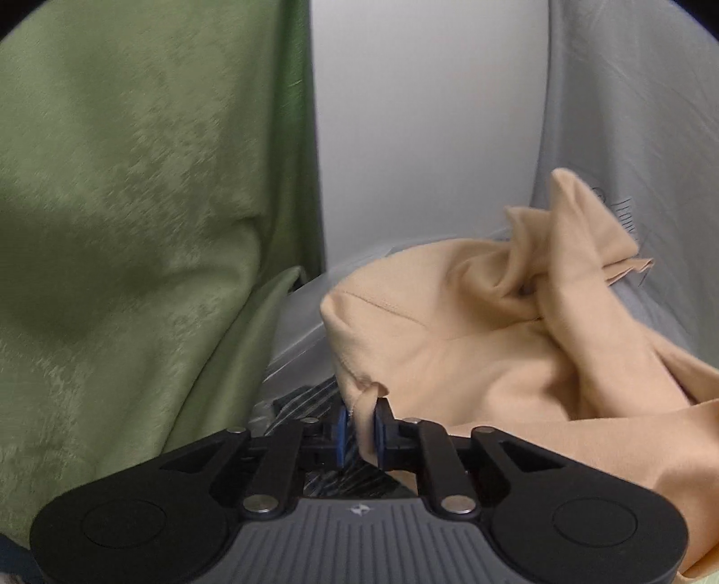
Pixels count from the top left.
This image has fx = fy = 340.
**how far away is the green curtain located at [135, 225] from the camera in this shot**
21.5 cm

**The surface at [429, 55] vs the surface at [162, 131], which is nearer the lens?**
The surface at [162, 131]

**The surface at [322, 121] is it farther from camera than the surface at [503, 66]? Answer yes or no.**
No

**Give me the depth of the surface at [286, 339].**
31.7 cm

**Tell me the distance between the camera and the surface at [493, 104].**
33.6 cm

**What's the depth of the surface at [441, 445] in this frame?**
8.2 cm

